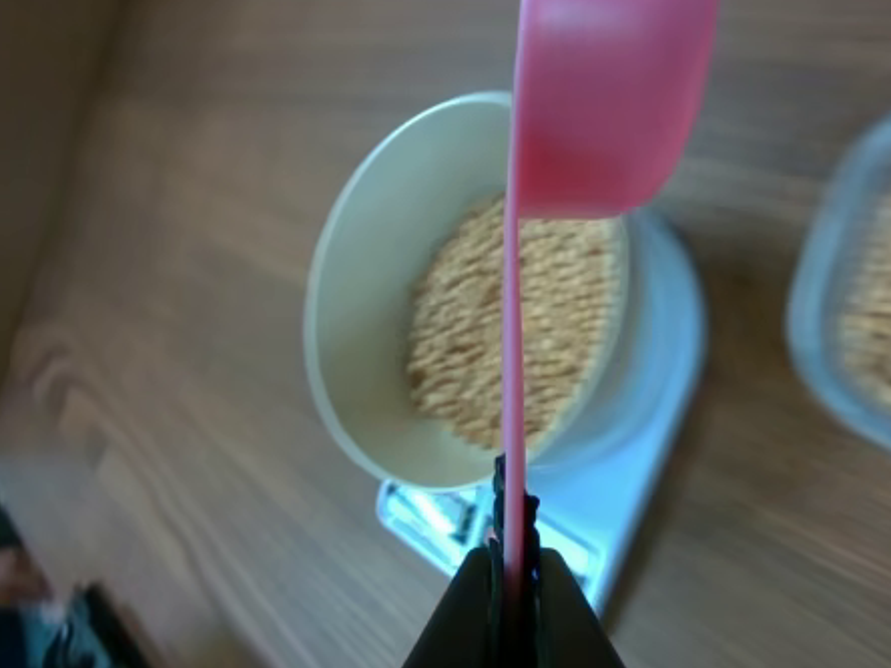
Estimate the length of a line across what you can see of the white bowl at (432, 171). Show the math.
True span ≈ 16.2 cm
Opposite edges: (395, 481), (411, 120)
Apparent span = √((411 - 395)² + (481 - 120)²) = 361 px
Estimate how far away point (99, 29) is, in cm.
79.2
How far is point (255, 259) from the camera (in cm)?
53.7
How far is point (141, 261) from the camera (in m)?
0.66
